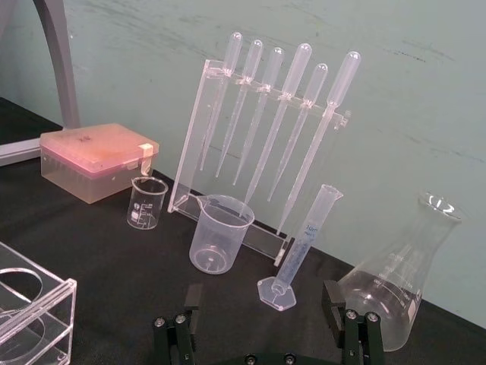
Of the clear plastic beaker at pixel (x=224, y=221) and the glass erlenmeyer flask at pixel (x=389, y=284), the clear plastic beaker is less tall.
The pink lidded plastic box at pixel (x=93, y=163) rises 0.06 meters from the table.
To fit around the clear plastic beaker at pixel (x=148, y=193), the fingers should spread 0.03 meters.
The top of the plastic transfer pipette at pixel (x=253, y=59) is 0.22 meters above the table.
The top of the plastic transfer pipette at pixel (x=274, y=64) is 0.22 meters above the table.
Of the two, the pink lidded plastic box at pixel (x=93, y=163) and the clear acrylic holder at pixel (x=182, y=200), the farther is the clear acrylic holder.
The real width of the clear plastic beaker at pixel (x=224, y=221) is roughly 0.05 meters.
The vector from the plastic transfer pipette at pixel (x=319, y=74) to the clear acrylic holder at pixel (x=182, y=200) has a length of 0.23 meters.
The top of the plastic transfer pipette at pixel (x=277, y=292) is 0.14 meters above the table.
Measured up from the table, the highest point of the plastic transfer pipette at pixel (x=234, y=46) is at 0.22 meters.
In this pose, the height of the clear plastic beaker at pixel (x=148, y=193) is 0.05 meters.
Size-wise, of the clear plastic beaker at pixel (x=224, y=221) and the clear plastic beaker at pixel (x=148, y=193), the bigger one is the clear plastic beaker at pixel (x=224, y=221).
